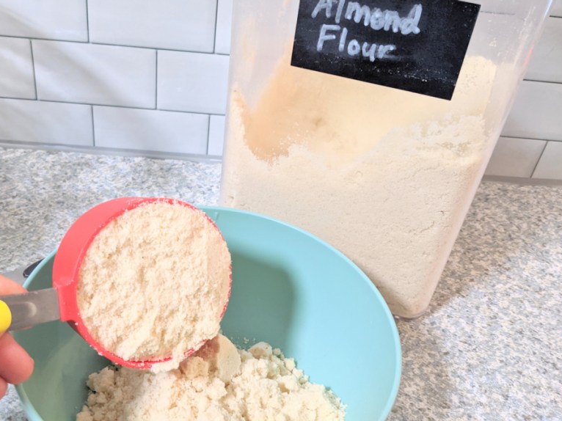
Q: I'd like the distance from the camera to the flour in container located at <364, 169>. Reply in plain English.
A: The flour in container located at <364, 169> sits 15.1 inches from the camera.
